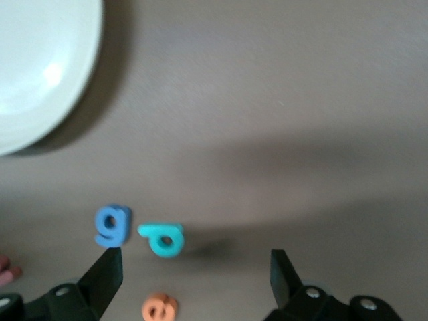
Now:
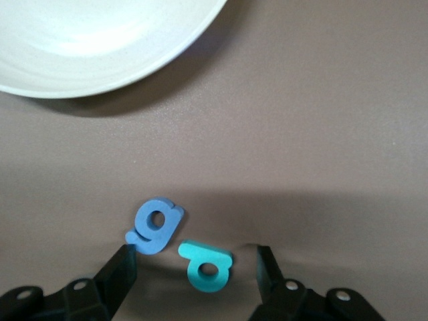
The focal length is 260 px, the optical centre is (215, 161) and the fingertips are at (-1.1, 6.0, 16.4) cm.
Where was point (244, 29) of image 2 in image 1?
[133, 42]
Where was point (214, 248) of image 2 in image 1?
[162, 223]
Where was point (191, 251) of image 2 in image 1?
[147, 230]
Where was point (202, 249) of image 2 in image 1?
[154, 226]
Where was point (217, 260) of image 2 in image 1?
[168, 231]
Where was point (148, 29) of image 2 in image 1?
[61, 73]
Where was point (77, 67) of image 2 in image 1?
[24, 120]
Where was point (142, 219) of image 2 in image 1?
[100, 225]
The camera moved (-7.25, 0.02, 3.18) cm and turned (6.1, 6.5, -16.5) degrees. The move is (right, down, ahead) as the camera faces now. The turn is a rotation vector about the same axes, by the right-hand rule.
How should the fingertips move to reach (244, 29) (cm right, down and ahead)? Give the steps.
Same point in image 1: (133, 42)
Lens distortion: small
With the camera's turn undone = (133, 42) rotated by (-6.1, -6.5, 16.5) degrees = (138, 48)
Parallax in x = 138 - 244 = -106 px
Pixels from centre = 138 - 215 = -77 px
Depth = (focal length * move right - pixels from centre * move ahead) / parallax = (260 * (-7.25) - (-77) * 3.18) / (-106) = (-1885 - (-244.86)) / (-106) = -1640.14 / (-106) = 15.5 cm
Right of the camera = (x - centre x) * depth / focal length = (244 - 215) * 15.5 / 260 = 1.7 cm
Down from the camera = (y - centre y) * depth / focal length = (29 - 161) * 15.5 / 260 = -7.9 cm
Offset = (right, down, depth) - fingertips = (1.7, -7.9, 15.5) - (-1.1, 6.0, 16.4) = (2.8, -13.9, -0.9) cm
If I closed now, would that point be between the fingertips? no
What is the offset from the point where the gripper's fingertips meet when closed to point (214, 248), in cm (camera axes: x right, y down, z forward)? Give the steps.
Same point in image 1: (162, 223)
Lens distortion: small
With the camera's turn undone = (162, 223) rotated by (-6.1, -6.5, 16.5) degrees = (108, 232)
Parallax in x = 108 - 214 = -106 px
Pixels from centre = 108 - 215 = -107 px
Depth = (focal length * move right - pixels from centre * move ahead) / parallax = (260 * (-7.25) - (-107) * 3.18) / (-106) = (-1885 - (-340.26)) / (-106) = -1544.74 / (-106) = 14.6 cm
Right of the camera = (x - centre x) * depth / focal length = (214 - 215) * 14.6 / 260 = -0.1 cm
Down from the camera = (y - centre y) * depth / focal length = (248 - 161) * 14.6 / 260 = 4.9 cm
Offset = (right, down, depth) - fingertips = (-0.1, 4.9, 14.6) - (-1.1, 6.0, 16.4) = (1.0, -1.1, -1.8) cm
If I closed now, would that point be between the fingertips? maybe
